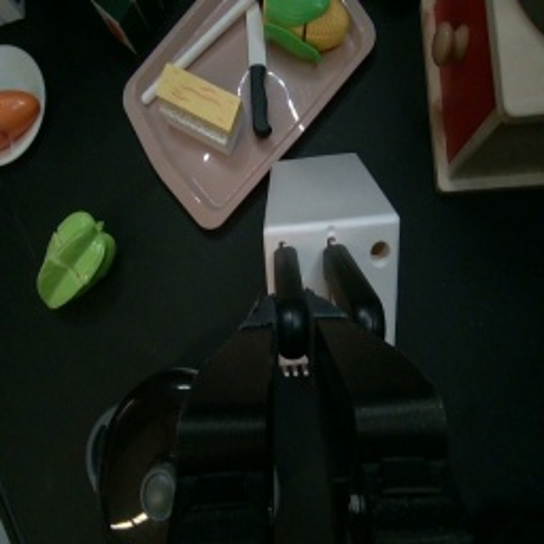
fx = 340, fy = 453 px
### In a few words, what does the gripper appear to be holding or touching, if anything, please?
A black utensil handle

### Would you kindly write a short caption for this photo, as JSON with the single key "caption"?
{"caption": "A black gripper reaches over a dark tabletop with toy food and kitchen items"}

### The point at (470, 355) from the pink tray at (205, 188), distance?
~25.3 centimeters.

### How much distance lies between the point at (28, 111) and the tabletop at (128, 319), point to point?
~19.6 centimeters.

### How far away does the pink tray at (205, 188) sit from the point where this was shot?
~31.0 centimeters.

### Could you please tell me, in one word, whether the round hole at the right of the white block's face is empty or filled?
Empty

